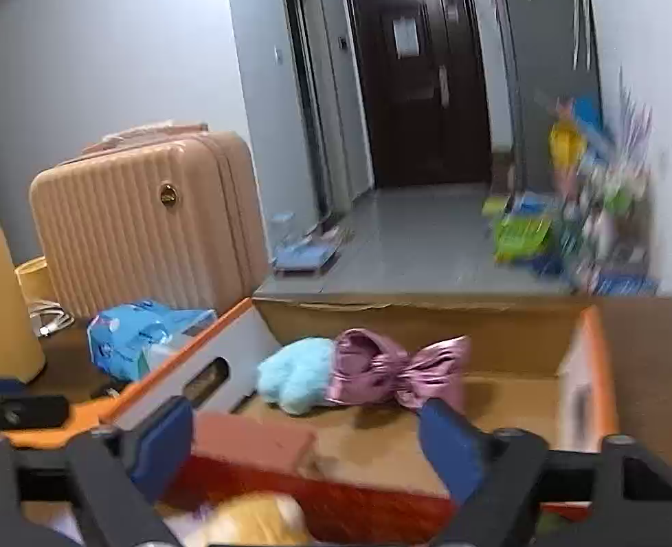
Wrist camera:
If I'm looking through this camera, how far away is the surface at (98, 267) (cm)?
61.1 centimetres
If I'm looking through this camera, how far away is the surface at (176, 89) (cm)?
273.9 centimetres
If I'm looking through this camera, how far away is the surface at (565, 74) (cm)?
248.9 centimetres
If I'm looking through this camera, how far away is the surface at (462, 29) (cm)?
404.2 centimetres
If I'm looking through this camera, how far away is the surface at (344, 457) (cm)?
36.1 centimetres
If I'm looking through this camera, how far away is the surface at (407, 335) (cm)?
45.1 centimetres
